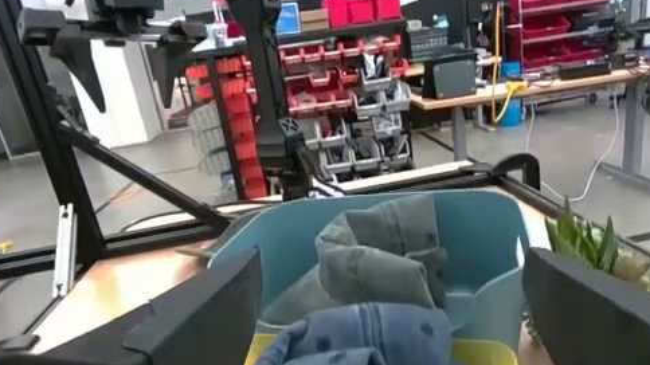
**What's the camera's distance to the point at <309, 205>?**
0.516 m

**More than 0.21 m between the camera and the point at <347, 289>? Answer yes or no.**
yes

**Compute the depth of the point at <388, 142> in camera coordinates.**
2.734 m

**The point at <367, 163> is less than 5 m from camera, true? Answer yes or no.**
yes

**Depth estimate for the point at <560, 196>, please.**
3.097 m

